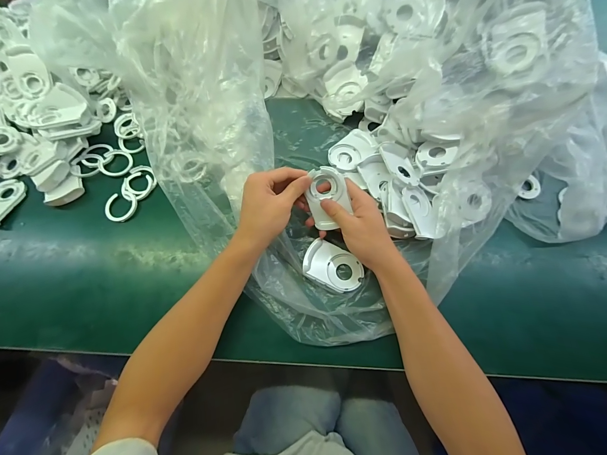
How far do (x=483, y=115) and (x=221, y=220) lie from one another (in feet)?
1.296

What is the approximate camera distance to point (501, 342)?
0.352 meters

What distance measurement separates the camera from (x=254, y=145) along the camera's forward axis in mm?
401

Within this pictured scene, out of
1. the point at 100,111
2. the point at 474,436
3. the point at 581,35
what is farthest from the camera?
the point at 100,111

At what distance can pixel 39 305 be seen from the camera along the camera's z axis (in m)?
0.385

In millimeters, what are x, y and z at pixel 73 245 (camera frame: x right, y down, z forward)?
(-355, 28, 424)

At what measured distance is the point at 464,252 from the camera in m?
0.388

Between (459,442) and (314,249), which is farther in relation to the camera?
(314,249)

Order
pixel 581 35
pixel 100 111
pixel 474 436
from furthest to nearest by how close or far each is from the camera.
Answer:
1. pixel 100 111
2. pixel 581 35
3. pixel 474 436

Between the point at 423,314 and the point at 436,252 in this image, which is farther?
the point at 436,252

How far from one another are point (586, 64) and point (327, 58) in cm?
35.0

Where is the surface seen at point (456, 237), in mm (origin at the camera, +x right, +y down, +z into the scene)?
(213, 14, 382)

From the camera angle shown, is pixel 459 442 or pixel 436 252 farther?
pixel 436 252

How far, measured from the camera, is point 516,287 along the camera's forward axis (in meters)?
0.378

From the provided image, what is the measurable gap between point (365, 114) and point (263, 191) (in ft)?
0.803

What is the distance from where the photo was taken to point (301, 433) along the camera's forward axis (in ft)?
1.323

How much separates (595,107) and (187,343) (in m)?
0.668

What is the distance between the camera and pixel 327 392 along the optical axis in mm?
428

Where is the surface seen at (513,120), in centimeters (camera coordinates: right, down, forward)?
(32.6, -16.5, 42.6)

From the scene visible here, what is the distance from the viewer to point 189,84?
1.383 ft

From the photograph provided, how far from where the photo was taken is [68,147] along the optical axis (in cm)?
46.5

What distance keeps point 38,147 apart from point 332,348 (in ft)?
1.936

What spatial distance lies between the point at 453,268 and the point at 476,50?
1.020 feet
